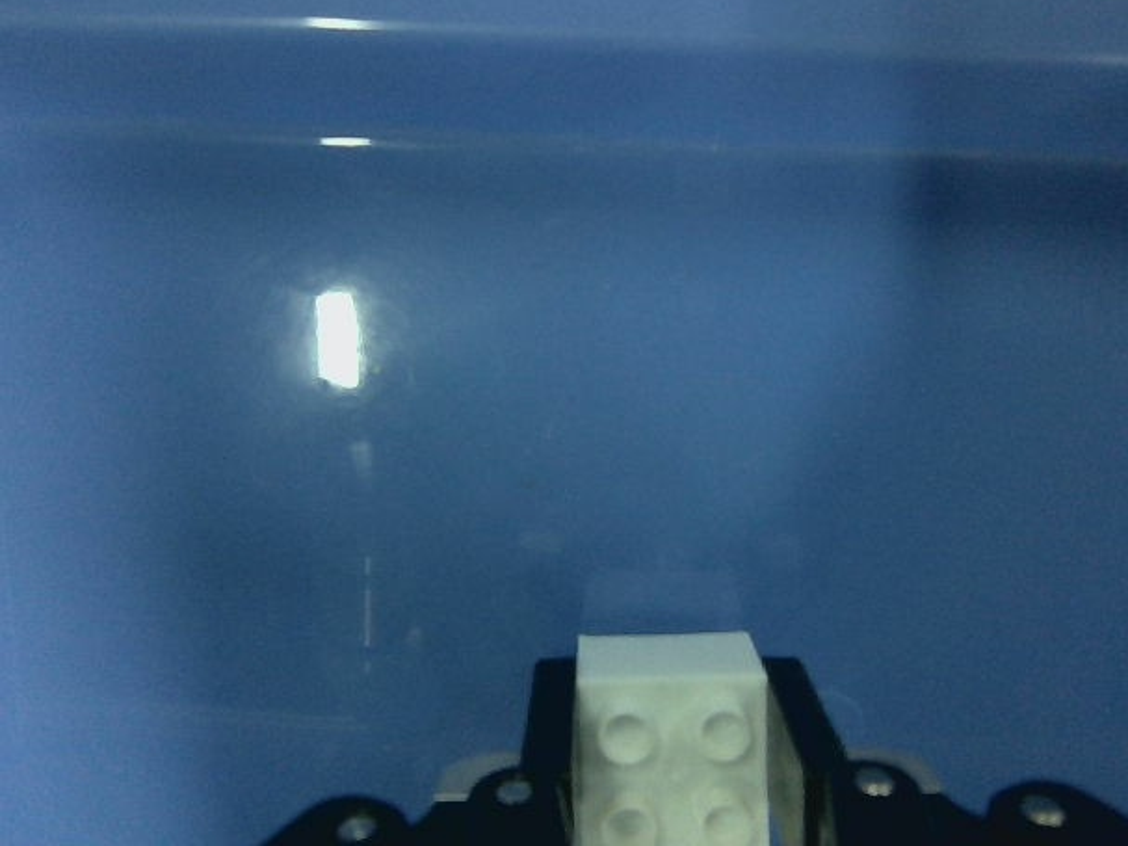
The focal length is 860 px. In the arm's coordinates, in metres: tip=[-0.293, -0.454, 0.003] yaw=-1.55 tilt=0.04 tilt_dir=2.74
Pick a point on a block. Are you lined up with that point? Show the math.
Block: pixel (671, 707)
Where the gripper would land: (666, 712)
Error right in the image ~ 0.000 m
Error up in the image ~ 0.011 m
Image right, in the arm's axes = (cos(yaw), sin(yaw)) = (cos(-1.55), sin(-1.55)) = (0.021, -1.000)
Image up, in the arm's axes = (-sin(yaw), cos(yaw)) = (1.000, 0.021)
Move = error right * image right + error up * image up = 0.000 * (0.021, -1.000) + 0.011 * (1.000, 0.021) = (0.011, 0.000) m
Target = tip + move = (-0.293, -0.454) + (0.011, 0.000) = (-0.282, -0.454) m
Length of the move = sqrt(0.011**2 + 0.000**2) = 0.011 m
Lined up (within 0.02 m)? 0.011 < 0.02, so yes
